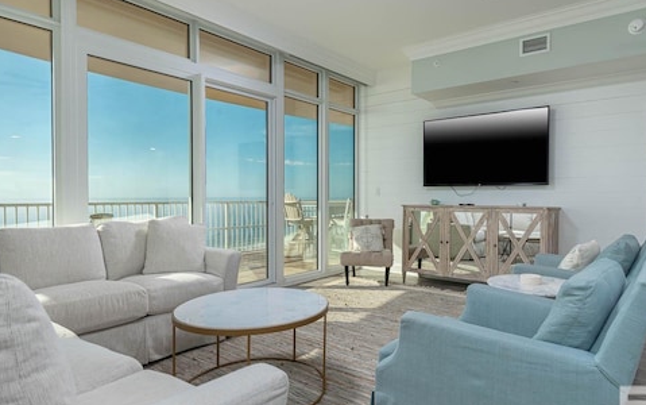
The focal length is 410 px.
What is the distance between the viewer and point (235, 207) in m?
4.74

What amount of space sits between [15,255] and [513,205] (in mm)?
4604

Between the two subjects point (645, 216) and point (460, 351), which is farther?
point (645, 216)

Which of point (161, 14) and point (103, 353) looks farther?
point (161, 14)

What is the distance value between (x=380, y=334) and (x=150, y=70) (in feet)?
10.2

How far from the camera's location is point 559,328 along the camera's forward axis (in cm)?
124

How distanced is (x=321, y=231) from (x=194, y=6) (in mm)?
2932

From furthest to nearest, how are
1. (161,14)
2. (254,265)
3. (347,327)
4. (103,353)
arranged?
(254,265) > (161,14) > (347,327) > (103,353)

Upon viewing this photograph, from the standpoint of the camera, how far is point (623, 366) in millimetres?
1053

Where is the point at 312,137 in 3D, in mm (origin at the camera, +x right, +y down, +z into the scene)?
(-124, -858, 5589)

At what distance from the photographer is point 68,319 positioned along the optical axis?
2.43 m

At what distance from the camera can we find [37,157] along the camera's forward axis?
3371mm

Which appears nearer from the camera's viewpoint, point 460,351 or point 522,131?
point 460,351

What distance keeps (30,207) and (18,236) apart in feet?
2.18

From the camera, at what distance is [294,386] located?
2325 millimetres

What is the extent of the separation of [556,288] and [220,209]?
3.38m

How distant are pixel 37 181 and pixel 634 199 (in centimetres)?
544

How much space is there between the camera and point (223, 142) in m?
4.63

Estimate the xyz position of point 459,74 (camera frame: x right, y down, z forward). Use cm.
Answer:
(160, -148, 480)

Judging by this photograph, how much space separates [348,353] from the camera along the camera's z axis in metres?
2.82

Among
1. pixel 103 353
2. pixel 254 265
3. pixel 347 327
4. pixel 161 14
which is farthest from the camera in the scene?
pixel 254 265

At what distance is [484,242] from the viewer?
14.8 ft

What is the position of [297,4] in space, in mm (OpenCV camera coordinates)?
(-231, -1916, 4203)
